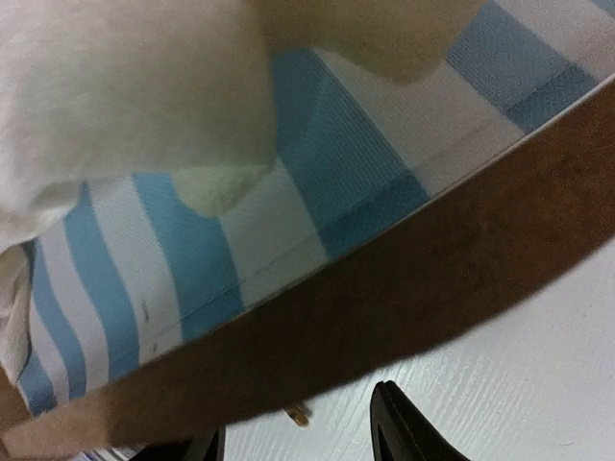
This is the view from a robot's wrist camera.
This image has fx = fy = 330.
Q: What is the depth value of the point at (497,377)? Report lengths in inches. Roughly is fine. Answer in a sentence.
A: The depth of the point at (497,377) is 5 in.
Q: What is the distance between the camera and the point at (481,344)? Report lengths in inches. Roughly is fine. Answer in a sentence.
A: The point at (481,344) has a depth from the camera of 6 in.
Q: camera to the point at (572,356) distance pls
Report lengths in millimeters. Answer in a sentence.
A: In camera coordinates, the point at (572,356) has a depth of 122 mm.
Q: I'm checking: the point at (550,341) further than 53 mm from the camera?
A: yes
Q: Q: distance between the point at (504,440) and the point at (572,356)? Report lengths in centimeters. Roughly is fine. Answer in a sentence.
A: A straight line from the point at (504,440) to the point at (572,356) would be 6 cm long.
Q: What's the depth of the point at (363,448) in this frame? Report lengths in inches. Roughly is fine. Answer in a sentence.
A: From the viewpoint of this photo, the point at (363,448) is 6 in away.
